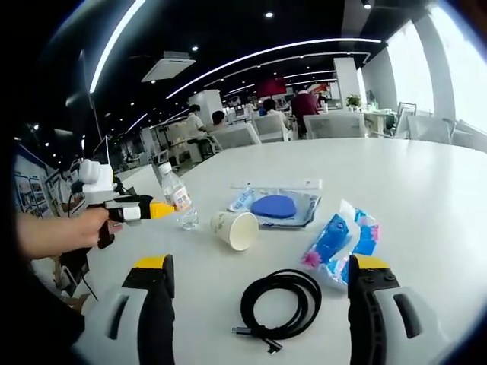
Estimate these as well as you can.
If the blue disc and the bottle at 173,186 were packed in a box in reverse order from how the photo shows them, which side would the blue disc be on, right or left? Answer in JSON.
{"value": "left"}
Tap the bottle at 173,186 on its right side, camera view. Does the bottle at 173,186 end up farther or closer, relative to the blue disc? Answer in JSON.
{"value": "farther"}
